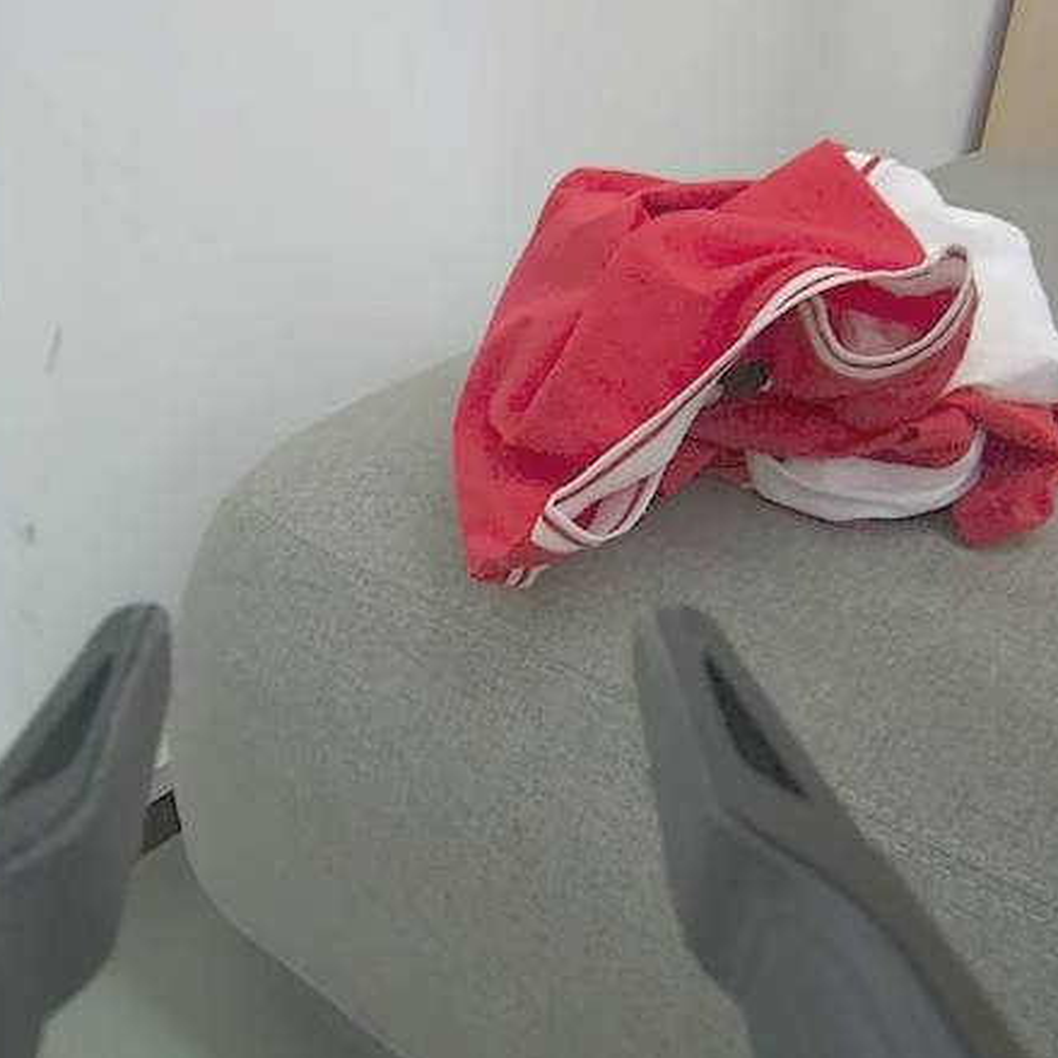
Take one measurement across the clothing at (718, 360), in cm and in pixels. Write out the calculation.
Real size ≈ 21.4 cm
Edge pixels: (469, 382), (1057, 331)
Size in pixels = √((1057 - 469)² + (382 - 331)²) = 590 px
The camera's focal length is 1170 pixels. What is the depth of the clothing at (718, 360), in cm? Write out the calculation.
Distance from the camera = focal length × real size / size in pixels = 1170 × 21.4 / 590 = 42.4 cm
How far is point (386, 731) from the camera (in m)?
0.460
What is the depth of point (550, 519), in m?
0.382
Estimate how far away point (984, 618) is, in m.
0.400
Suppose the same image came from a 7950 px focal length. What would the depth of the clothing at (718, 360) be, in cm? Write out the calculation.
Distance from the camera = focal length × real size / size in pixels = 7950 × 21.4 / 590 = 288.4 cm
